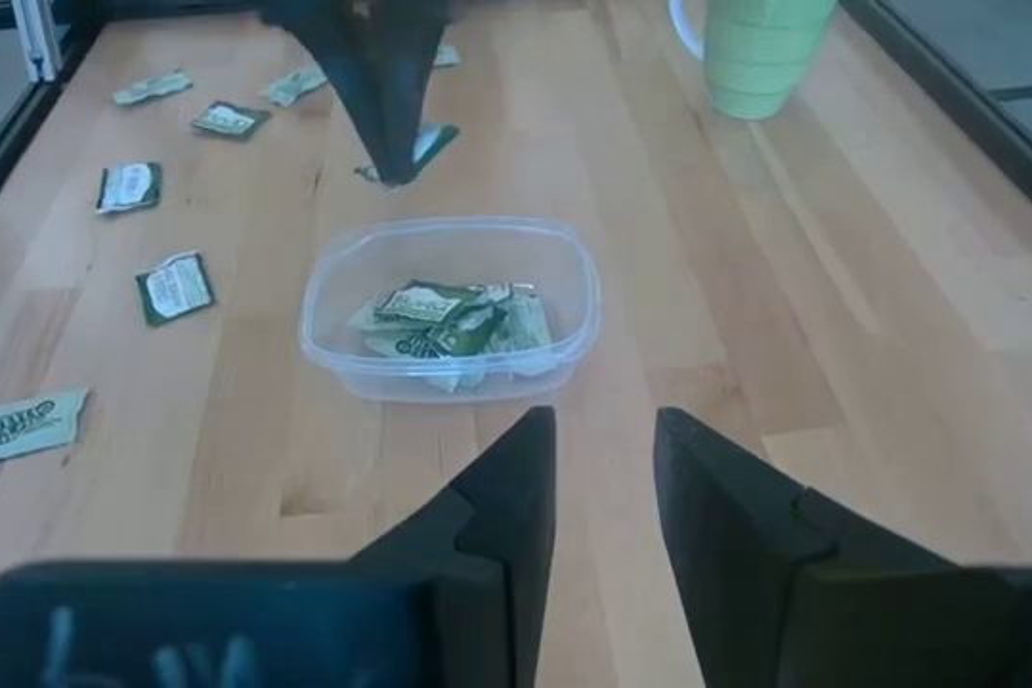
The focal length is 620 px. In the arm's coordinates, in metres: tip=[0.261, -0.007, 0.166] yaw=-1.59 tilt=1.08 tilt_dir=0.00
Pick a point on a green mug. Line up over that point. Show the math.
Green mug: pixel (759, 46)
Spot straight below the gripper: (583, 686)
Error right in the image ≈ 0.133 m
Error up in the image ≈ 0.374 m
Image right, in the arm's axes = (cos(yaw), sin(yaw)) = (cos(-1.59), sin(-1.59)) = (-0.019, -1.000)
Image up, in the arm's axes = (-sin(yaw), cos(yaw)) = (1.000, -0.019)
Move = error right × image right + error up × image up = 0.133 × (-0.019, -1.000) + 0.374 × (1.000, -0.019) = (0.371, -0.140) m
Target = tip + move = (0.261, -0.007) + (0.371, -0.140) = (0.632, -0.147) m
Distance to move = √(0.371² + (-0.140)²) = 0.397 m
Lined up before moving (within 0.02 m)? 0.397 ≥ 0.02, so no
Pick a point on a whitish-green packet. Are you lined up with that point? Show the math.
Whitish-green packet: pixel (16, 429)
Spot straight below the gripper: (583, 686)
Error right in the image ≈ -0.286 m
Error up in the image ≈ 0.116 m
Image right, in the arm's axes = (cos(yaw), sin(yaw)) = (cos(-1.59), sin(-1.59)) = (-0.019, -1.000)
Image up, in the arm's axes = (-sin(yaw), cos(yaw)) = (1.000, -0.019)
Move = error right × image right + error up × image up = -0.286 × (-0.019, -1.000) + 0.116 × (1.000, -0.019) = (0.121, 0.284) m
Target = tip + move = (0.261, -0.007) + (0.121, 0.284) = (0.382, 0.277) m
Distance to move = √(0.121² + 0.284²) = 0.309 m
Lined up (within 0.02 m)? 0.309 ≥ 0.02, so no
